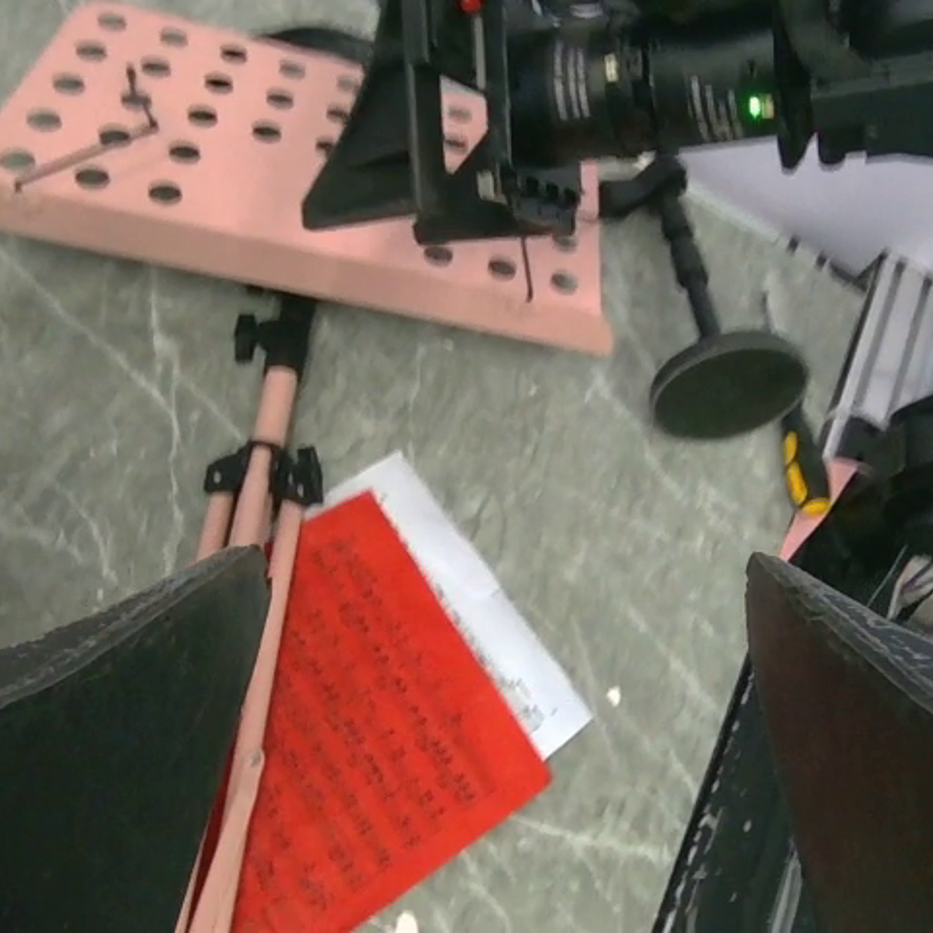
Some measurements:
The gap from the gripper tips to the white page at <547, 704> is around 14.9 inches.
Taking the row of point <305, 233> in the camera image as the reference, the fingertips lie below it.
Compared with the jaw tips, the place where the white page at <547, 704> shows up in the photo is lower.
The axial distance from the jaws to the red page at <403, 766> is 3.5 inches.
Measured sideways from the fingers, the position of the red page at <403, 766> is 2.7 inches to the left.
